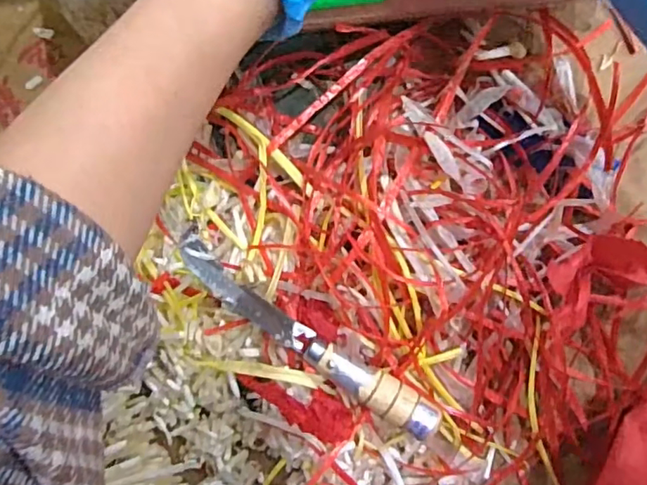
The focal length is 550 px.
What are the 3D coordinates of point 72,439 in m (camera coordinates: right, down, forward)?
(-0.098, 0.077, 0.214)

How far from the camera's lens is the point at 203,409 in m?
0.39

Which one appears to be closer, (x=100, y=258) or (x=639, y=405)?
(x=100, y=258)

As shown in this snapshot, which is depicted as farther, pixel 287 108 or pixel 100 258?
pixel 287 108

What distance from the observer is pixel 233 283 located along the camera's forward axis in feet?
1.20

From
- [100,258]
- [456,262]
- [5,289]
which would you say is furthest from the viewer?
[456,262]

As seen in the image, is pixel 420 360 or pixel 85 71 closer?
pixel 85 71

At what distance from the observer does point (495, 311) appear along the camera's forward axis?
35.7cm

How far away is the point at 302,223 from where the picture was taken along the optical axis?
1.140ft

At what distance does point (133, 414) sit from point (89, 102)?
0.841ft

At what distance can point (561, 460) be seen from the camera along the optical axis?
0.36 m

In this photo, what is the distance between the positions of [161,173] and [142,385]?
0.730 feet

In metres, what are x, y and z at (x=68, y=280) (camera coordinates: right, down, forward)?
(-0.092, 0.014, 0.199)

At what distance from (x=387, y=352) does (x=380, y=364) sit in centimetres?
1.1

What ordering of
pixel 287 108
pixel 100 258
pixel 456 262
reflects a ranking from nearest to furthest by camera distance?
pixel 100 258 → pixel 456 262 → pixel 287 108

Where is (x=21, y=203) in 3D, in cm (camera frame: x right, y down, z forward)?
(-10.3, -1.3, 18.8)

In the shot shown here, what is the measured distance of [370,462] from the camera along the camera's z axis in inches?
14.91

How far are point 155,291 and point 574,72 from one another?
0.31m

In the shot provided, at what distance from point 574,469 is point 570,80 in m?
0.25

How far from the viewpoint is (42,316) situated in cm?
19.0

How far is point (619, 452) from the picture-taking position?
35.5 centimetres

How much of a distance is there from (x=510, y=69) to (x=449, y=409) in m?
0.23

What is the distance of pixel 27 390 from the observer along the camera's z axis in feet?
0.65
